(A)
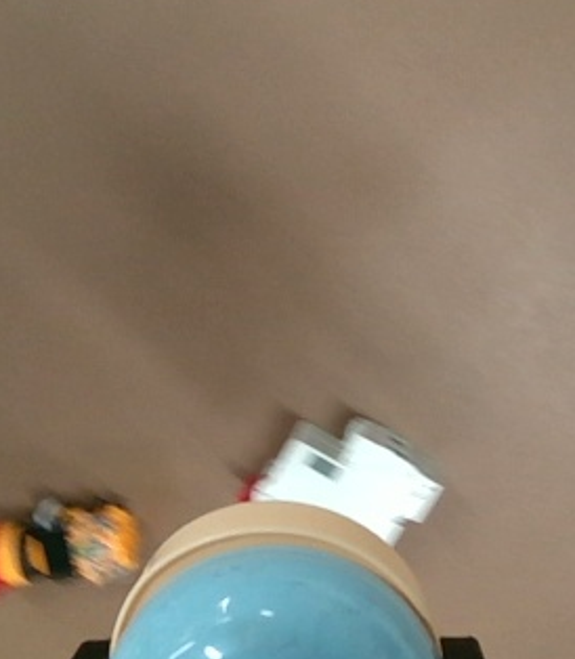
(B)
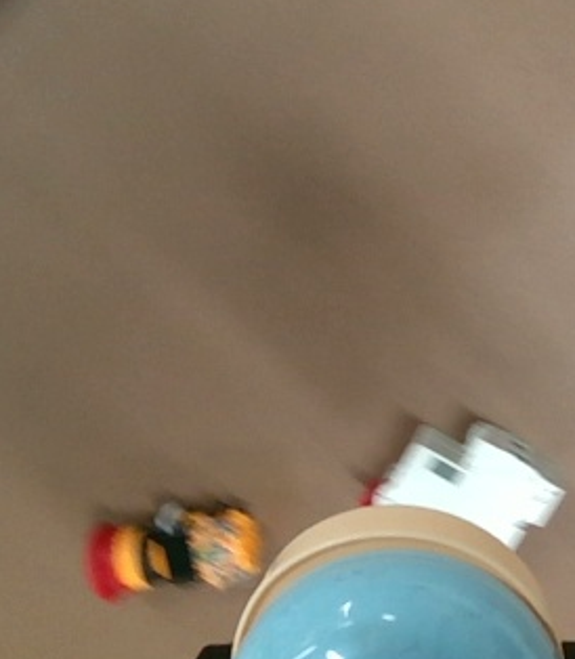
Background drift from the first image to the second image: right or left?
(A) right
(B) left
(A) right
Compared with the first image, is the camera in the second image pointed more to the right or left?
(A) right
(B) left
(B) left
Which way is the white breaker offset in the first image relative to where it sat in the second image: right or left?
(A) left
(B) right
(A) left
